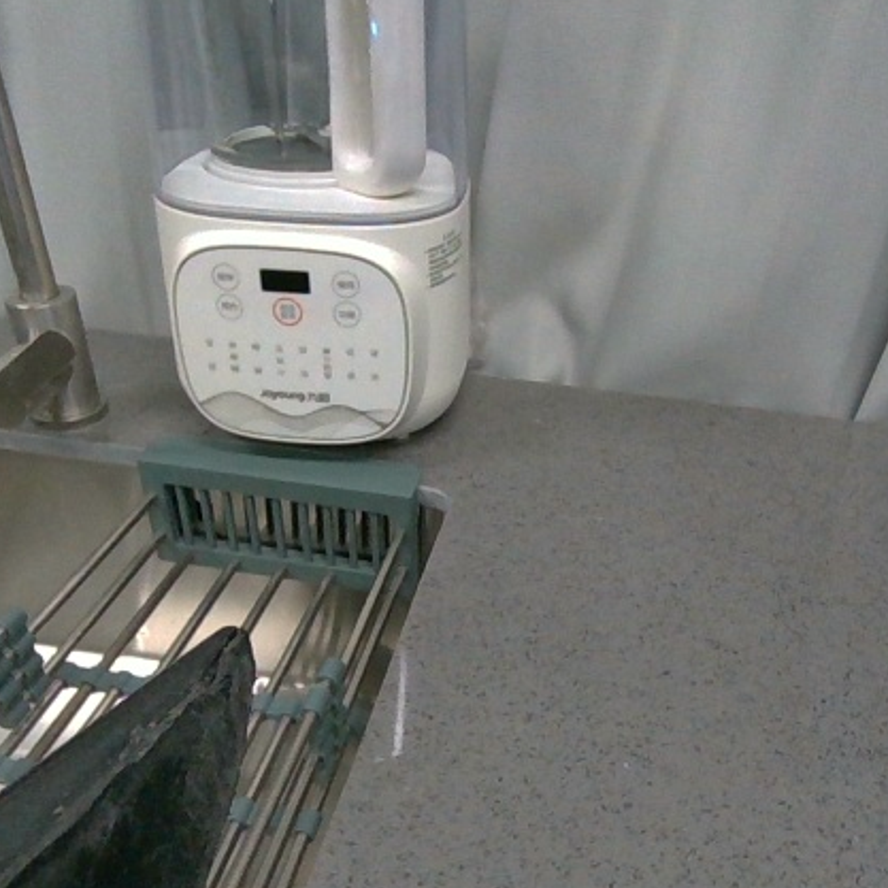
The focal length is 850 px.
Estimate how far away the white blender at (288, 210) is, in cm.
52.3
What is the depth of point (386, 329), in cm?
52.7
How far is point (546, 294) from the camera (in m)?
0.707
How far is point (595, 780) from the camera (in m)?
0.384
